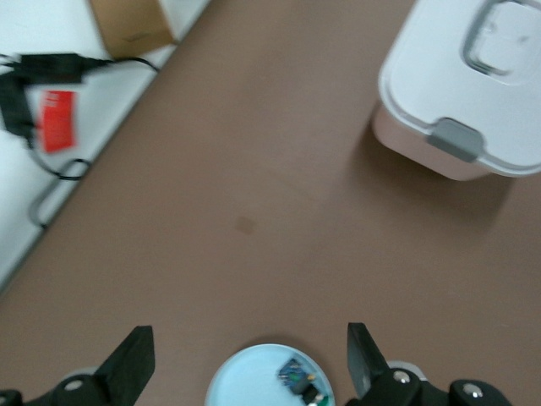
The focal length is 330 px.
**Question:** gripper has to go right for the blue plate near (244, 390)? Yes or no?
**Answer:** No

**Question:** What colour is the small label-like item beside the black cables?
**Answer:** Red

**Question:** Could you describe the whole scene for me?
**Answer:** A plain brown surface fills most of the view, with a white-lidded container at the top right and a white surface holding black cables, a red item and a brown cardboard-like box at the top left. At the bottom, two black gripper fingers sit on either side of a round pale blue object with a small circuit board-like piece on it.

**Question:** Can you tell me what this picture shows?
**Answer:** It shows a brown surface seen from above, with a lidded container, a round pale blue object, some black cables and parts of a dark gripper at the bottom.

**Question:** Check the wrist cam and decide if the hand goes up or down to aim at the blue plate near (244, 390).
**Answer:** Down

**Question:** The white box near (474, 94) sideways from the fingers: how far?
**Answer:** 258 millimetres right

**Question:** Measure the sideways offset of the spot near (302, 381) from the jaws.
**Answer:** 51 millimetres right

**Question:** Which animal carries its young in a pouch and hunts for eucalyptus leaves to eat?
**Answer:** The koala

